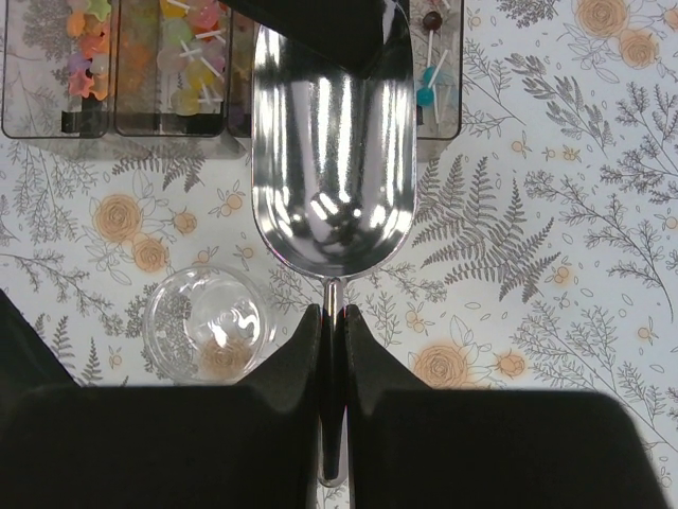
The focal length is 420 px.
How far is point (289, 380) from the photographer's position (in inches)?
3.22

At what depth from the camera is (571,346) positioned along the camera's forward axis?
32.5cm

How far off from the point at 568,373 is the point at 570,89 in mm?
226

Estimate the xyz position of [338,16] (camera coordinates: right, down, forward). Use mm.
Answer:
(0, -70, 119)

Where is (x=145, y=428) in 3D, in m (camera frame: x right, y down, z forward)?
(-0.015, 0.013, 0.032)

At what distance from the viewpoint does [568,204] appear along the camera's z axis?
1.075 ft

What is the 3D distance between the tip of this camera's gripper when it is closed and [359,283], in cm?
18.4

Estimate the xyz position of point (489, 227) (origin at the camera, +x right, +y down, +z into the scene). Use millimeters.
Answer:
(119, -25, 330)

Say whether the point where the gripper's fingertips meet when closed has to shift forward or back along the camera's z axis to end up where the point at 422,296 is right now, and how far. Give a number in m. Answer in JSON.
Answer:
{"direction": "forward", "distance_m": 0.181}

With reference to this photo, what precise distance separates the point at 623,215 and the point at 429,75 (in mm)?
189

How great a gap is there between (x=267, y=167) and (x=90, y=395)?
0.100 metres

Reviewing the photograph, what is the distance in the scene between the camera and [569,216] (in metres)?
0.327

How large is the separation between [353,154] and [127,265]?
0.282m

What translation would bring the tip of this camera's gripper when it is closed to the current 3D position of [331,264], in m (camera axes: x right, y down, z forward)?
(-0.001, -0.018, -0.024)

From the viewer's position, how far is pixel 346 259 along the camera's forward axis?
12.5cm

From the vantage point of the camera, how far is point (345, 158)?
0.409 feet

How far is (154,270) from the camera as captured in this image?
0.339m

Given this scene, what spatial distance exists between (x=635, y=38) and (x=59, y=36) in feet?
1.547

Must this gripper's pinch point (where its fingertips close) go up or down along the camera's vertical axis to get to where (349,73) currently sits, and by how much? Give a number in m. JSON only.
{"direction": "up", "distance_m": 0.075}

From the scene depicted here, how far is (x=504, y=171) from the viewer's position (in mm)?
330

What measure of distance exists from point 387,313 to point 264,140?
0.229m

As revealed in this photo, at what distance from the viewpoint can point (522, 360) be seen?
326 millimetres
